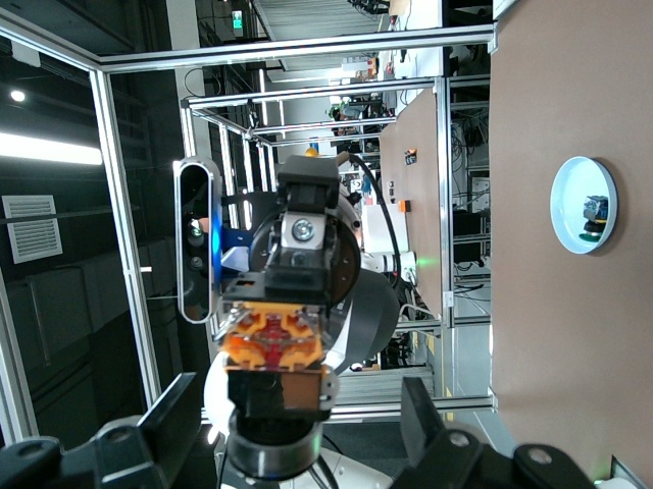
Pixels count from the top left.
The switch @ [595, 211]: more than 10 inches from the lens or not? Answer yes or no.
yes
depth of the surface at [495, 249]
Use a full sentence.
Measured from the camera, the surface at [495, 249] is 47.8 inches away.
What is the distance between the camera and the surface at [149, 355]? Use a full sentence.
Along the camera's viewing axis, the surface at [149, 355] is 52.3 inches out.
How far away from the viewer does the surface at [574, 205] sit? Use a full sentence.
Along the camera's viewing axis, the surface at [574, 205] is 30.2 inches out.
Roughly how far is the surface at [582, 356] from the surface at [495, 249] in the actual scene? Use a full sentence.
Measured in 3D, the distance from the surface at [582, 356] to the surface at [495, 249] is 18.6 inches.
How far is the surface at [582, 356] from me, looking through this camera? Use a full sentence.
The camera is separated from the surface at [582, 356] by 31.2 inches.
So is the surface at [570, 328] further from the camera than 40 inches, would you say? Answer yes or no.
no
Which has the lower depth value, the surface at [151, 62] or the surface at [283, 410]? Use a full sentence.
In this photo, of the surface at [151, 62] and the surface at [283, 410], the one closer to the camera is the surface at [283, 410].
